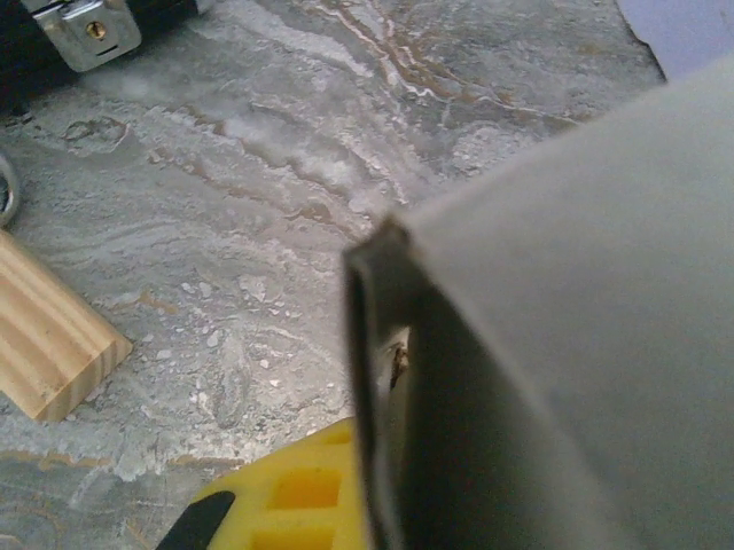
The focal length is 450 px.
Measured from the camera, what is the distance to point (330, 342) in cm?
14.7

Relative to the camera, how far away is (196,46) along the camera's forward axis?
0.180m

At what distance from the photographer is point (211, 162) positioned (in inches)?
6.46

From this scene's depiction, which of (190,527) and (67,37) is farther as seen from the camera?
(67,37)

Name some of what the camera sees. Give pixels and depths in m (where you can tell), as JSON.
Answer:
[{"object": "wooden block", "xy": [46, 332], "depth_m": 0.127}, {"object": "paper box", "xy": [574, 344]}]

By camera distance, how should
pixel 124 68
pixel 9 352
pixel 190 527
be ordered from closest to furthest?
pixel 190 527 < pixel 9 352 < pixel 124 68

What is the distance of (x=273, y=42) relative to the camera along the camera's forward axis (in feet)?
0.601

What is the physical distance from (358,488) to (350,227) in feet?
0.353

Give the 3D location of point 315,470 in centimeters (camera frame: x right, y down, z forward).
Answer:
(-0.9, 3.0, 7.0)

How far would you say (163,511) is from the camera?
0.128 metres

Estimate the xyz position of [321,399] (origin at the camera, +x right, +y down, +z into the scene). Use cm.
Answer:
(-1.6, 3.9, 14.1)

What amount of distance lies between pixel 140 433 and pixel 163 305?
0.040m

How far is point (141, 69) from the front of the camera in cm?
17.4

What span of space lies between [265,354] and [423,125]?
0.344 feet

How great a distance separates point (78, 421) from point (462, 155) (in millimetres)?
157

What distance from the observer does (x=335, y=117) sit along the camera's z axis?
0.174 meters

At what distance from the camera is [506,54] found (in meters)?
0.190

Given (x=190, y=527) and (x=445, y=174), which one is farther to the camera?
(x=445, y=174)
